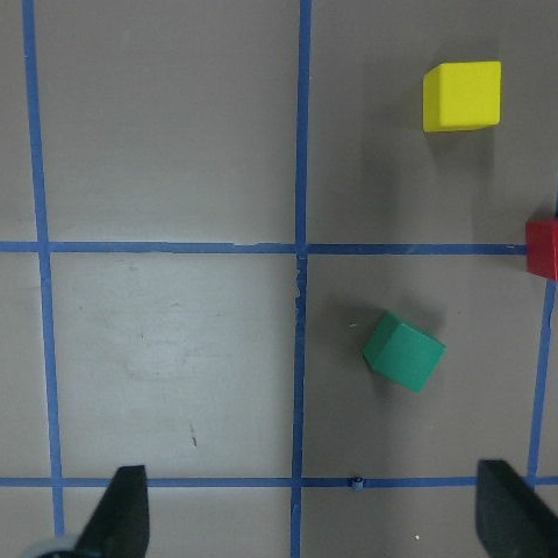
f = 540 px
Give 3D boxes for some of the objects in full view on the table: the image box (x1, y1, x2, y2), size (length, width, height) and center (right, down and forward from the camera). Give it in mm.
- yellow cube: [423, 60, 501, 131]; [53, 52, 51]; [151, -151, 464] mm
- green cube: [363, 313, 445, 392]; [54, 49, 54]; [110, 62, 498] mm

